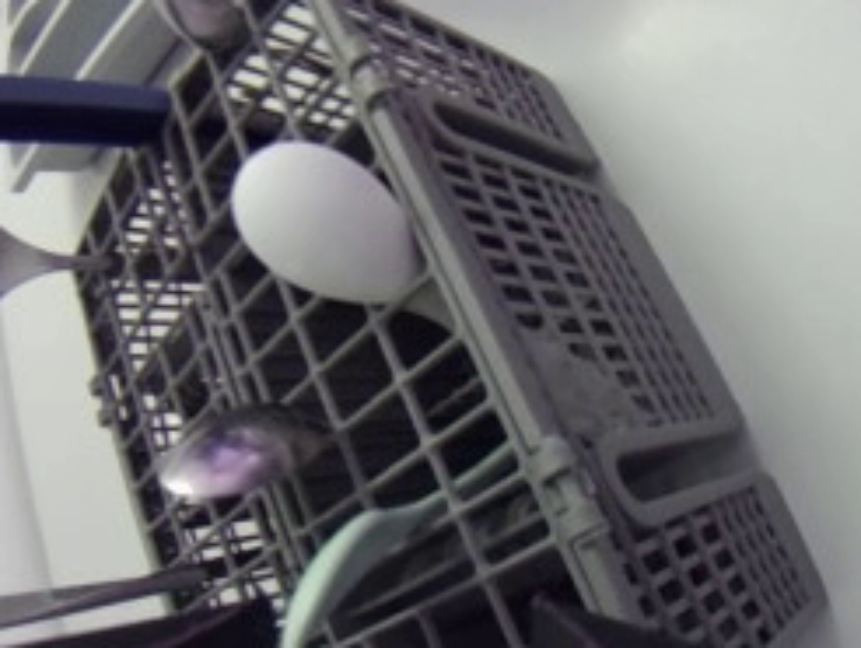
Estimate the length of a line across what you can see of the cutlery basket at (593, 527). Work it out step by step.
Physical size ≈ 17.7 cm
Edges: (145, 529), (662, 271)
Apparent size = sqrt((662 - 145)^2 + (529 - 271)^2) = 578 px
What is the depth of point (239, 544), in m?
0.204
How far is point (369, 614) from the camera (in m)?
0.169
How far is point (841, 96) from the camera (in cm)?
20.3
